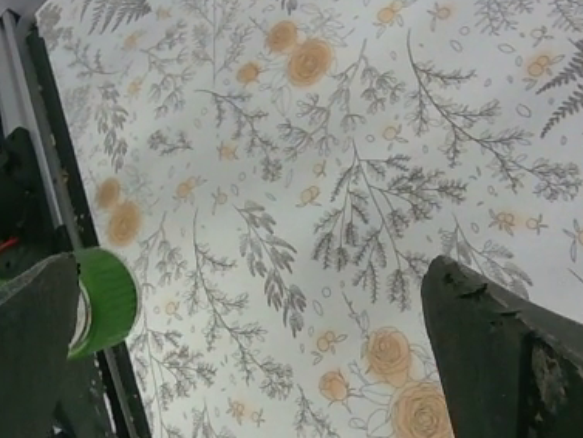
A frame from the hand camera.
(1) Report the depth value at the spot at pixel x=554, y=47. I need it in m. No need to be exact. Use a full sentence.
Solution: Seen from the camera, the spot at pixel x=554, y=47 lies at a depth of 0.36 metres.
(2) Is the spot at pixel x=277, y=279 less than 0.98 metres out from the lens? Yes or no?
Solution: Yes.
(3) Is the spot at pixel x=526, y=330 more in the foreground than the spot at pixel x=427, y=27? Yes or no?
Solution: Yes.
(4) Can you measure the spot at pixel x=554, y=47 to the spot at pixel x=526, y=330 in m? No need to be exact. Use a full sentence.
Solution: Taking depth into account, the spot at pixel x=554, y=47 and the spot at pixel x=526, y=330 are 0.31 metres apart.
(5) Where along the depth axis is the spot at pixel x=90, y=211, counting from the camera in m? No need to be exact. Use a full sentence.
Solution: The spot at pixel x=90, y=211 appears at a camera distance of 0.53 metres.
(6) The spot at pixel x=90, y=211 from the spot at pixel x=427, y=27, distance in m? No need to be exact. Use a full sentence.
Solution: Between the spot at pixel x=90, y=211 and the spot at pixel x=427, y=27, the distance is 0.32 metres.
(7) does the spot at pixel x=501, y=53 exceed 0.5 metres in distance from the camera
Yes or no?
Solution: No.
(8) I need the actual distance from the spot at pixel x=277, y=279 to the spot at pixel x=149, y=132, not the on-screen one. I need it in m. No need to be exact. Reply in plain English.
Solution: Straight-line distance, the spot at pixel x=277, y=279 to the spot at pixel x=149, y=132: 0.20 metres.
